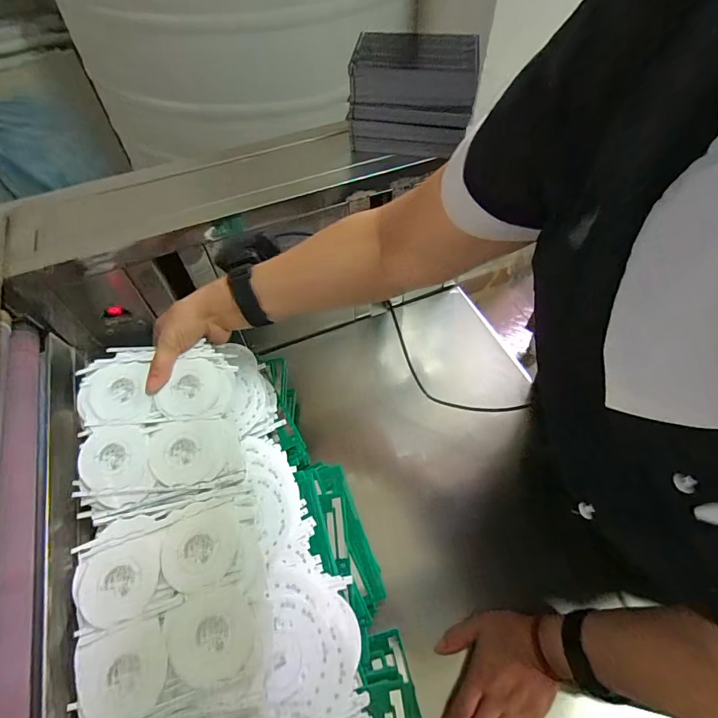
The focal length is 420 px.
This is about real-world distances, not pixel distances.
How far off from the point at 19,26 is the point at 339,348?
4.685ft

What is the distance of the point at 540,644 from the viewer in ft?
1.503

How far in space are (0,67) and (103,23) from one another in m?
0.474

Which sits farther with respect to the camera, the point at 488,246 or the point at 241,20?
the point at 241,20

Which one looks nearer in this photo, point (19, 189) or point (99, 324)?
point (99, 324)

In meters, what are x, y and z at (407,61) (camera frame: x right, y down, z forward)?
(0.057, -0.349, 0.479)

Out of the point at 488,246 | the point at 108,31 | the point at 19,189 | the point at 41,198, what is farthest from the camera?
the point at 19,189

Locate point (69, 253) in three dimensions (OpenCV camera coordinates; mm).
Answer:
(-326, -119, 465)

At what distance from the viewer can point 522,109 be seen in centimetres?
23.5

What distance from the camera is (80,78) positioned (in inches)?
47.01

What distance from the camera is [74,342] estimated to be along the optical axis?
0.543 meters

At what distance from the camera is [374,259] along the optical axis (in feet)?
1.248

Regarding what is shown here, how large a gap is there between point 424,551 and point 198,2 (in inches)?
49.08

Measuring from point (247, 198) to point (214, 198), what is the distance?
0.166 feet

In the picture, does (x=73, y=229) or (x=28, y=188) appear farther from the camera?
(x=28, y=188)

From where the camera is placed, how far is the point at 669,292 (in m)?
0.191

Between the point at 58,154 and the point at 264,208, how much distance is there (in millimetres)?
1325

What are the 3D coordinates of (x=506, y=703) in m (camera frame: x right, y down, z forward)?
(0.147, 0.342, 0.436)

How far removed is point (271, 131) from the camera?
1.054 m

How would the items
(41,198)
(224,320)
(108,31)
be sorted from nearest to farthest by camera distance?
1. (224,320)
2. (41,198)
3. (108,31)

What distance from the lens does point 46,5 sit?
51.83 inches

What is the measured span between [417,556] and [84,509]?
760mm

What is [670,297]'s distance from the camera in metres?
0.191
